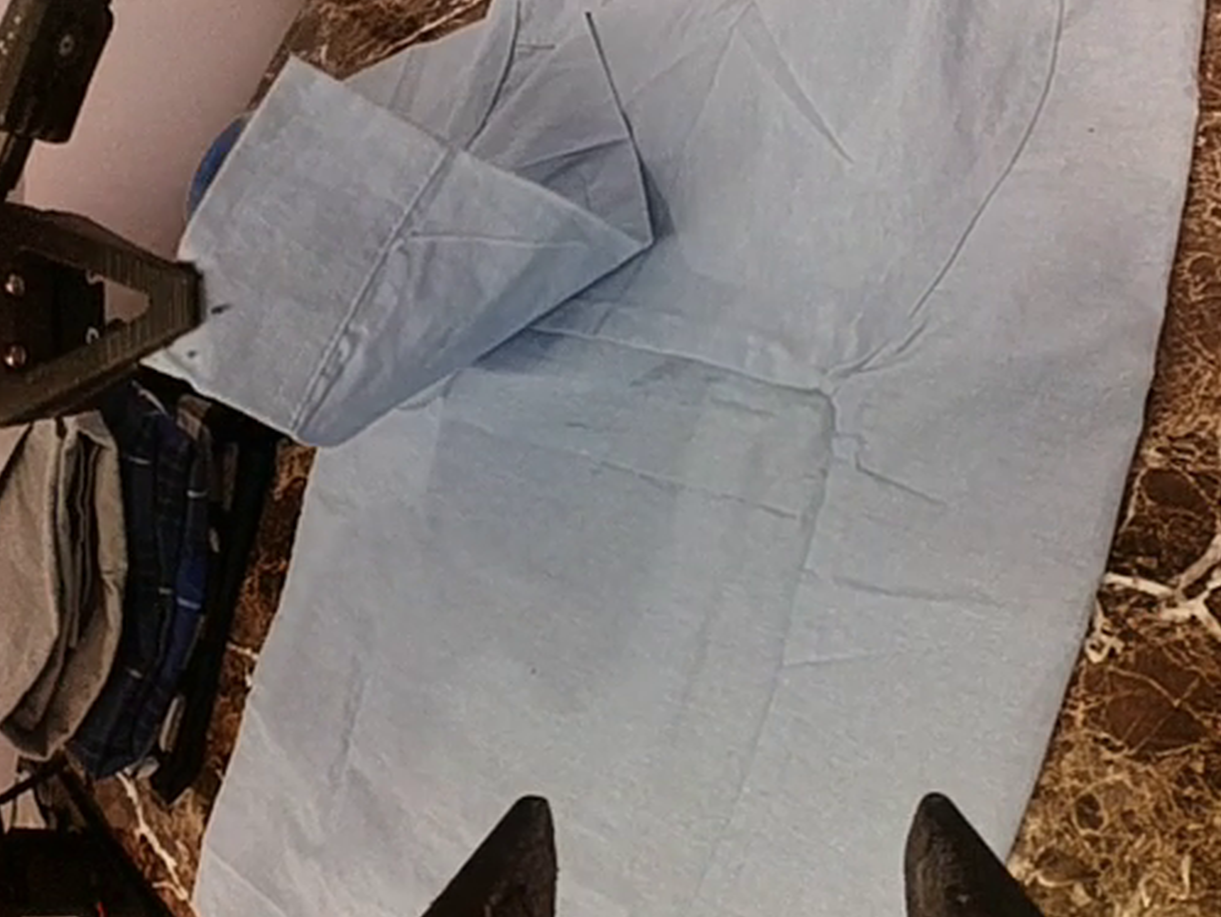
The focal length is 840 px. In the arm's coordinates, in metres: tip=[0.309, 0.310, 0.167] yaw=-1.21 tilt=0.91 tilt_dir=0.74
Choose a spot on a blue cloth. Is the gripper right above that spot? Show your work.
Blue cloth: pixel (165, 469)
Going straight down, the gripper lands at: (958, 763)
Offset right in the picture ~ -0.358 m
Offset up in the picture ~ 0.117 m
Picture right, in the arm's axes = (cos(yaw), sin(yaw)) = (cos(-1.21), sin(-1.21)) = (0.353, -0.936)
Picture up, in the arm's axes = (-sin(yaw), cos(yaw)) = (0.936, 0.353)
Move = offset right * picture right + offset up * picture up = -0.358 * (0.353, -0.936) + 0.117 * (0.936, 0.353) = (-0.017, 0.376) m
Target = tip + move = (0.309, 0.310) + (-0.017, 0.376) = (0.292, 0.686) m
Distance to move = sqrt((-0.017)**2 + 0.376**2) = 0.376 m
Lined up (within 0.02 m)? 0.376 >= 0.02, so no
